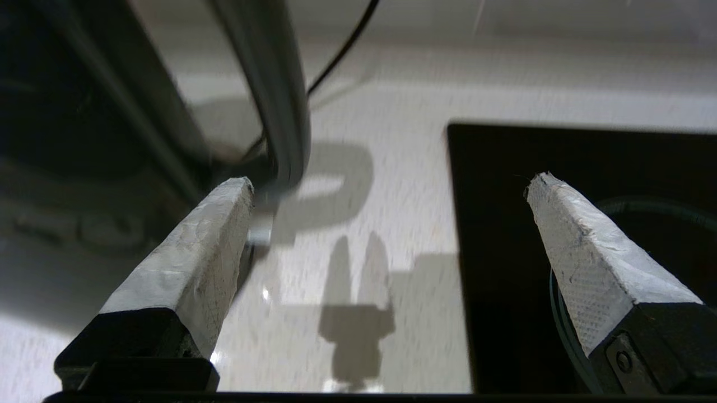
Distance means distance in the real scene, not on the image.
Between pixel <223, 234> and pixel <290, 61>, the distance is six centimetres.
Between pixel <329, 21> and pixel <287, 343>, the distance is twenty-eight centimetres.
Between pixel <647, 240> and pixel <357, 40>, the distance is thirty centimetres.
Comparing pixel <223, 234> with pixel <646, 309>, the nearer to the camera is pixel <646, 309>.
